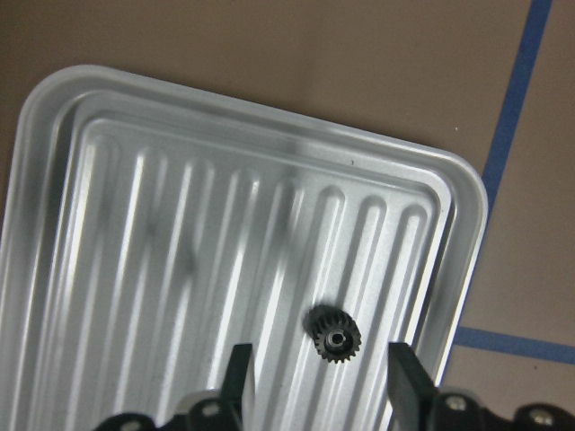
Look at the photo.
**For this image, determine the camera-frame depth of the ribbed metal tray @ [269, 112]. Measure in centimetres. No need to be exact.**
18 cm

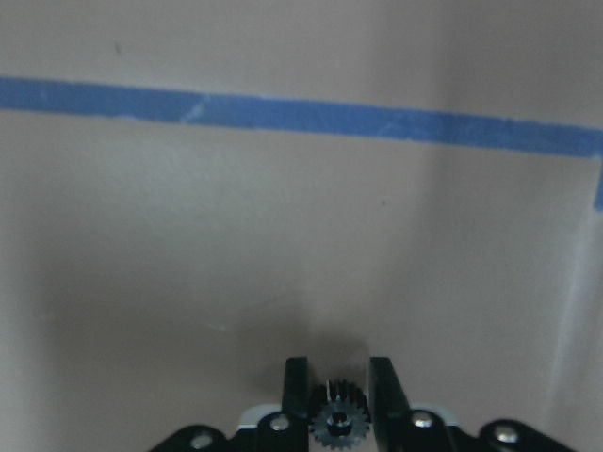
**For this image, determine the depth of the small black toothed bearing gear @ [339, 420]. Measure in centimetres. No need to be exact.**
15 cm

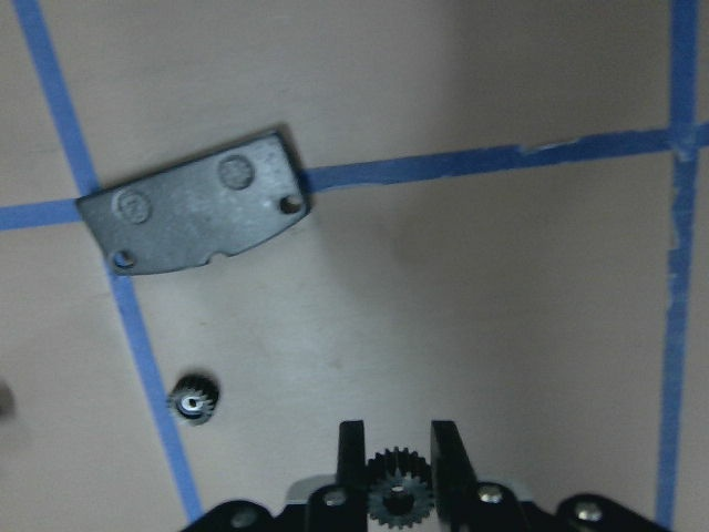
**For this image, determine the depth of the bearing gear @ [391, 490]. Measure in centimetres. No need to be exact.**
14 cm

